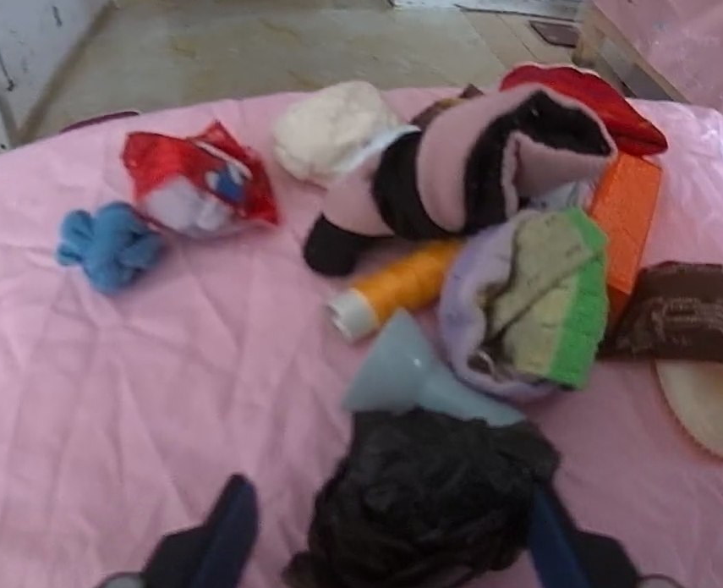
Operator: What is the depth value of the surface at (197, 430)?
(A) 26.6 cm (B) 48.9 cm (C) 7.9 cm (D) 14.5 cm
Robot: (D)
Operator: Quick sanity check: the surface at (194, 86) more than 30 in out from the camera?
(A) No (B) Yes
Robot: (B)
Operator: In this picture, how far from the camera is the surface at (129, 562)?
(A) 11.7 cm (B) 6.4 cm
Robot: (A)
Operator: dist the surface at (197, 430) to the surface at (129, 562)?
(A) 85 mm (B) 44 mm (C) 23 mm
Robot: (B)
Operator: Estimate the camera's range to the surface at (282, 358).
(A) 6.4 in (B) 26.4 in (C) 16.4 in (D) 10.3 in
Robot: (A)
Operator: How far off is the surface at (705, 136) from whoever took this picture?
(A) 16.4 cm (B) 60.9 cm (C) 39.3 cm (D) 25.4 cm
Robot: (D)
